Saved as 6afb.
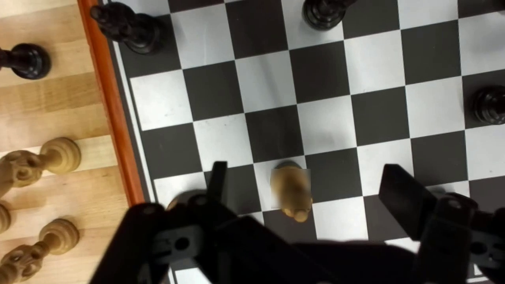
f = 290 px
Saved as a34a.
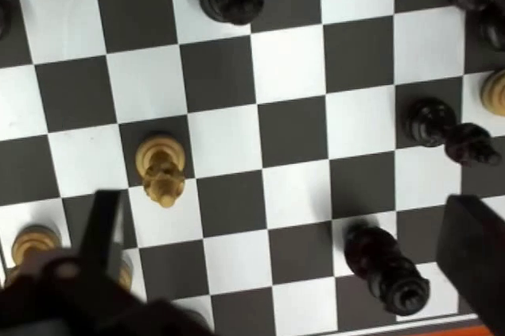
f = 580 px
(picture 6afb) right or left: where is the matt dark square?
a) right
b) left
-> a
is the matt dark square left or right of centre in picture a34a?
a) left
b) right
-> a
